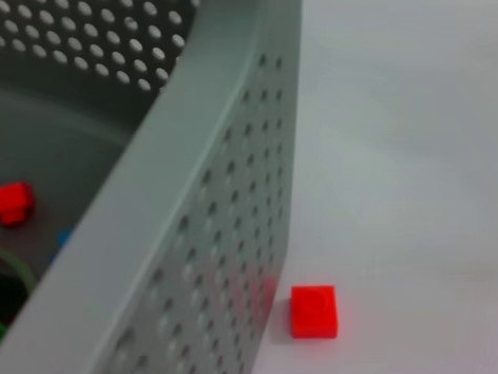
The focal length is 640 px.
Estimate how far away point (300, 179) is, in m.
0.273
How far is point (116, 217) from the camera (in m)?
0.076
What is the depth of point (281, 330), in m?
0.232
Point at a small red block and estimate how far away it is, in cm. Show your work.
Pixel: (313, 302)
Endpoints: (313, 287), (315, 337)
Apparent size = sqrt((315 - 313)^2 + (337 - 287)^2) = 50 px
Real size ≈ 1.7 cm
Distance = focal length * real size / apparent size = 640 * 1.7 / 50 = 21.8 cm
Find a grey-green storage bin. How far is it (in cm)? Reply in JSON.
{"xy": [75, 1], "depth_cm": 24.5}
